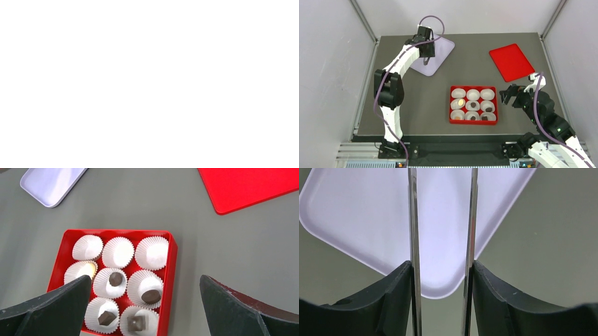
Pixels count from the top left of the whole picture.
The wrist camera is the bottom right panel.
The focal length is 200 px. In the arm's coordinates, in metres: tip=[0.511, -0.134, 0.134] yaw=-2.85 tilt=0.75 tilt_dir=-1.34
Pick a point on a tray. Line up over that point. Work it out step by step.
Tray: pixel (367, 229)
Going straight down, the gripper lands at: (439, 245)
Offset right in the image ≈ -0.090 m
Offset up in the image ≈ 0.021 m
Image right, in the arm's axes = (cos(yaw), sin(yaw)) = (cos(-2.85), sin(-2.85)) = (-0.958, -0.287)
Image up, in the arm's axes = (-sin(yaw), cos(yaw)) = (0.287, -0.958)
Move = offset right × image right + offset up × image up = -0.090 × (-0.958, -0.287) + 0.021 × (0.287, -0.958) = (0.092, 0.006) m
Goal = tip + move = (0.511, -0.134) + (0.092, 0.006) = (0.603, -0.128) m
Length of the move = √(0.092² + 0.006²) = 0.092 m
Already lined up (within 0.02 m)? 0.092 ≥ 0.02, so no
